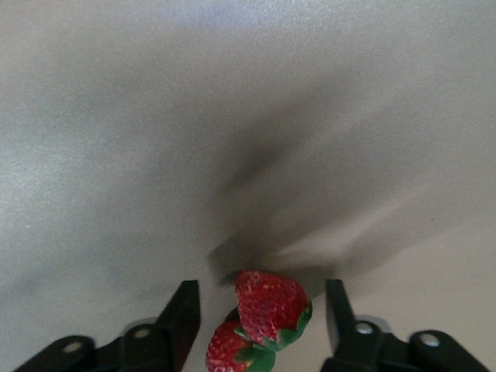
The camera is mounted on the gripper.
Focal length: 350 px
Query: Estimate how far from the lens the strawberry at pixel x=274, y=305 is. A rough figure will do.
Result: 15 cm
Query: i wonder if the strawberry at pixel x=274, y=305 is wider than 1.8 cm
Reply YES or NO.
Result: YES
